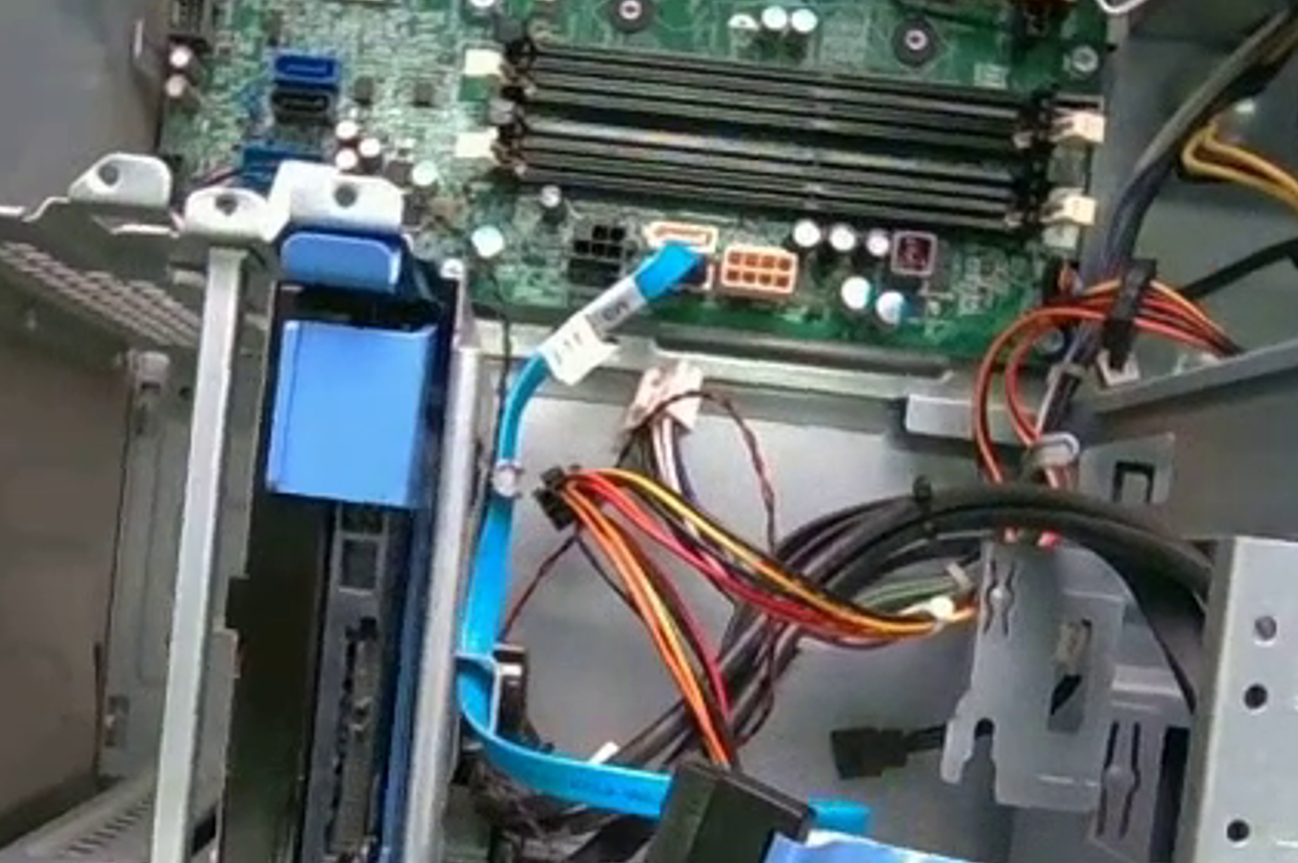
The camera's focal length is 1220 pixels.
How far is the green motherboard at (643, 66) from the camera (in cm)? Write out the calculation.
Real size ≈ 23.5 cm
Endpoints: (177, 27), (1089, 105)
Size in pixels = √((1089 − 177)² + (105 − 27)²) = 915 px
Distance from the camera = focal length × real size / size in pixels = 1220 × 23.5 / 915 = 31.3 cm
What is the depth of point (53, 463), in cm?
28.8
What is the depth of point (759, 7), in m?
0.318
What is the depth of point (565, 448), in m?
0.332
